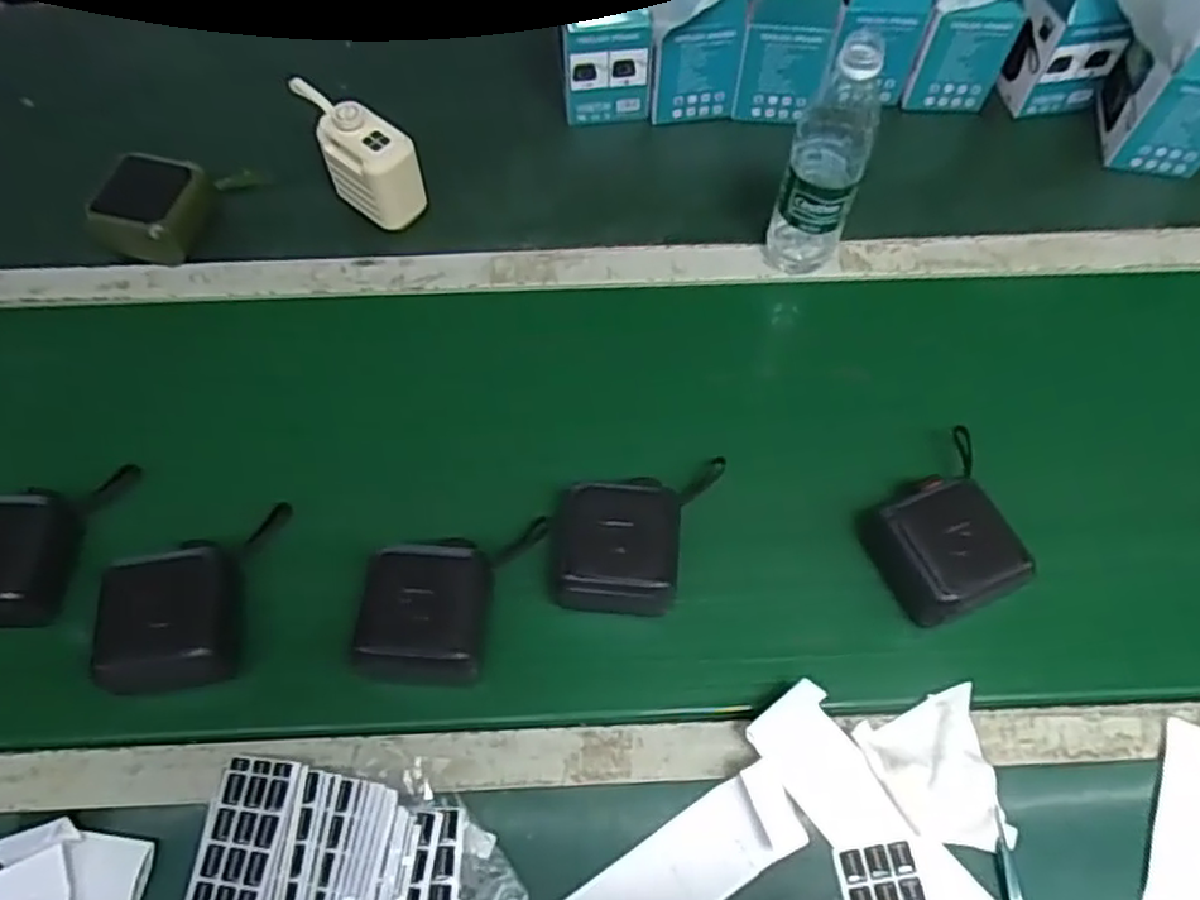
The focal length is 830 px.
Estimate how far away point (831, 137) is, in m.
0.673
